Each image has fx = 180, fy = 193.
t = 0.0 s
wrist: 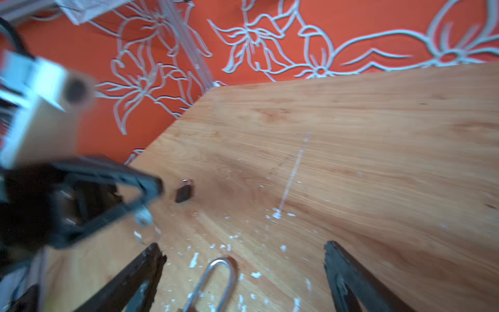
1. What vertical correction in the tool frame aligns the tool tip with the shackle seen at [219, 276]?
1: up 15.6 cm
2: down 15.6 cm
2
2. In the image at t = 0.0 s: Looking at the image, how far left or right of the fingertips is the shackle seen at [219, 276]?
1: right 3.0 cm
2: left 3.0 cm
2
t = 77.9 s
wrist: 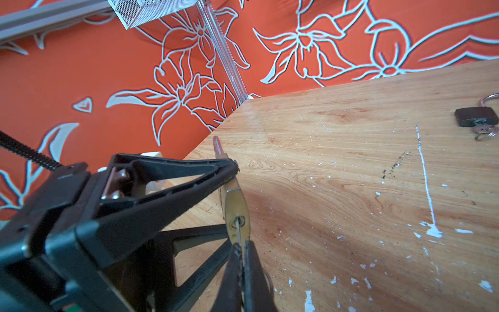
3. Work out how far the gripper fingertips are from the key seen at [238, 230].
2.1 cm
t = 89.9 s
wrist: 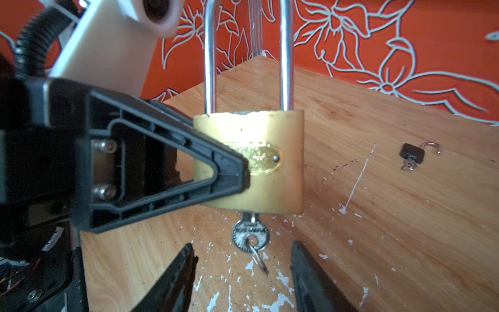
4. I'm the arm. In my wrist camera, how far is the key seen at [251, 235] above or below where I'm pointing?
up 0.7 cm
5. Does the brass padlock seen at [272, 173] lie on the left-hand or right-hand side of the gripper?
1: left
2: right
2
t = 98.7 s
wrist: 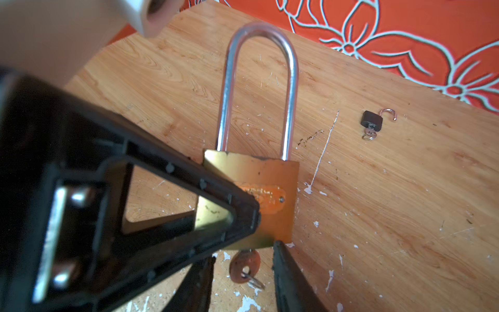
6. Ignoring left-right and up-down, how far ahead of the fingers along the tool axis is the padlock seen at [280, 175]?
1.9 cm
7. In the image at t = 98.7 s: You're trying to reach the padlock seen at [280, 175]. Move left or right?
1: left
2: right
2
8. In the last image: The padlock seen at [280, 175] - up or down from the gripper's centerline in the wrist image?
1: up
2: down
1
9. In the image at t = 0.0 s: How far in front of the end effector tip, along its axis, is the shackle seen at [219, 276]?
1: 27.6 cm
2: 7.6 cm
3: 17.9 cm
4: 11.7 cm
2
